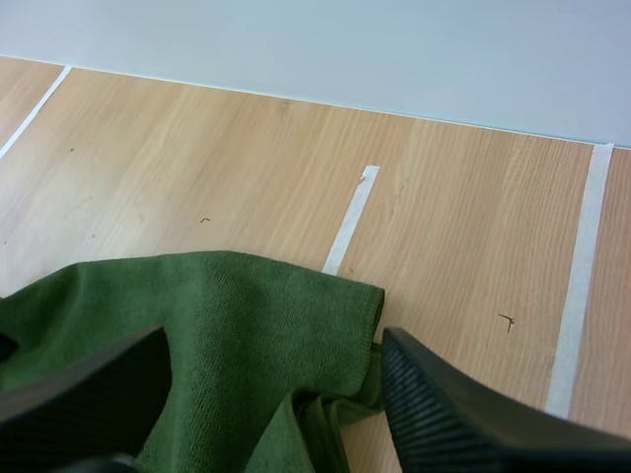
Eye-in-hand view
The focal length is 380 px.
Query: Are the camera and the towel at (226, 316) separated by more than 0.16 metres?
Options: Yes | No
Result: Yes
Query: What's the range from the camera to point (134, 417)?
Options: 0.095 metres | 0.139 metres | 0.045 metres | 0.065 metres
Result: 0.095 metres
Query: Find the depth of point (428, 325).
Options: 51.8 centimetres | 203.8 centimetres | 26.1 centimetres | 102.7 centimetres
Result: 26.1 centimetres
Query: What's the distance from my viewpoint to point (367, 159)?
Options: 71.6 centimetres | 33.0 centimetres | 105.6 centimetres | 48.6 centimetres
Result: 33.0 centimetres
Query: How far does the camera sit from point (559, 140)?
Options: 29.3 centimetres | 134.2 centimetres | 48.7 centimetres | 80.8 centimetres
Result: 29.3 centimetres
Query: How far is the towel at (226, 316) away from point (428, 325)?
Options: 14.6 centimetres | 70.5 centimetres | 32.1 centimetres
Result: 14.6 centimetres
